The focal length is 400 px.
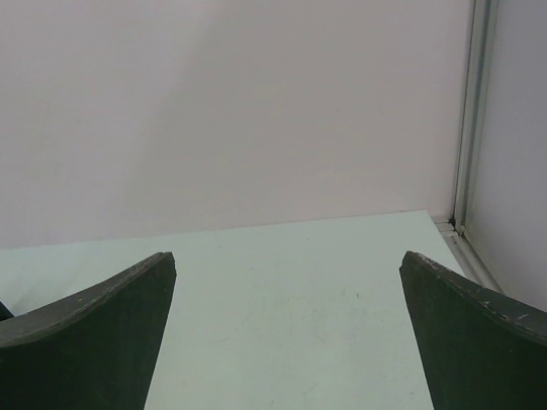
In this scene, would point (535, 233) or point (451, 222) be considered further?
point (451, 222)

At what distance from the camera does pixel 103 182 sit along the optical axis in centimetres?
78.1

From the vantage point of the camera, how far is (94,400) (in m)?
0.091

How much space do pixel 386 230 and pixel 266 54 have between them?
1.244ft

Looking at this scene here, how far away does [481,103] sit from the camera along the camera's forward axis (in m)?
0.644

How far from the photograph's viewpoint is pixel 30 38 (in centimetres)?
66.1

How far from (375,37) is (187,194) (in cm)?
44.2

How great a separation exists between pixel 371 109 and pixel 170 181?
1.309 ft

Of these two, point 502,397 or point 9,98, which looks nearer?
point 502,397

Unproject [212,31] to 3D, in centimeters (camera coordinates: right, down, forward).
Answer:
(-9.7, -27.7, 64.1)

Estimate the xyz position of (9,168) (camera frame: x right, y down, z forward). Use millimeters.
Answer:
(-508, -71, 777)

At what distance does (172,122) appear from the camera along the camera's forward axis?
718 millimetres

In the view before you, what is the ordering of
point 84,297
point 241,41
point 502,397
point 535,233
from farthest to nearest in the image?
1. point 241,41
2. point 535,233
3. point 84,297
4. point 502,397

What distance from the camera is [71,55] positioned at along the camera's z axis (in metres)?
0.670

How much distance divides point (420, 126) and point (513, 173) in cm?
18.5

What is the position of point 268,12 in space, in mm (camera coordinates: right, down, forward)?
(-8, -301, 624)

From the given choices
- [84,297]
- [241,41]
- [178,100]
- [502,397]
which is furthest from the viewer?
[178,100]

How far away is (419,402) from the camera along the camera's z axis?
1.408ft

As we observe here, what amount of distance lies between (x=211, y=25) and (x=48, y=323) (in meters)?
0.637

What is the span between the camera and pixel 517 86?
0.541 m

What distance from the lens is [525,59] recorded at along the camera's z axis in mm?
518

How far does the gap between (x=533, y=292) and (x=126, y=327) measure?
59.2 centimetres

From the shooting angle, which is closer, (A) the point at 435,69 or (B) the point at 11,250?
(A) the point at 435,69
